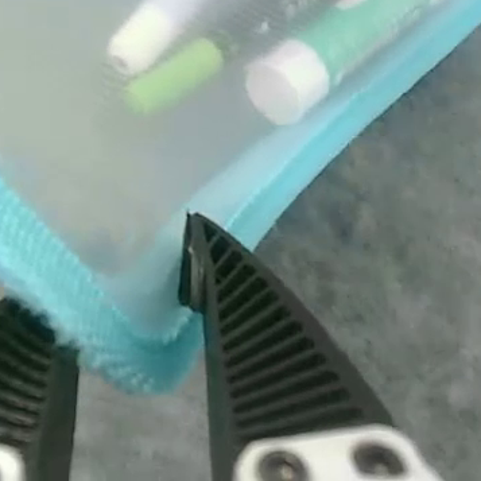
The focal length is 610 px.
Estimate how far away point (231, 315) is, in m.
0.103
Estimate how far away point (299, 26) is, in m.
0.181
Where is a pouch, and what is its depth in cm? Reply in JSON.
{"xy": [78, 39], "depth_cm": 15.1}
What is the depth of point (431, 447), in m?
0.185
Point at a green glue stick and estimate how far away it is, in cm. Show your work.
Location: (291, 77)
Edges: (338, 1), (377, 49)
Size in the image = √((377 − 338)² + (49 − 1)²) = 62 px
Physical size ≈ 1.9 cm
Distance = focal length × physical size ÷ size in the image = 610 × 1.9 ÷ 62 = 18.7 cm
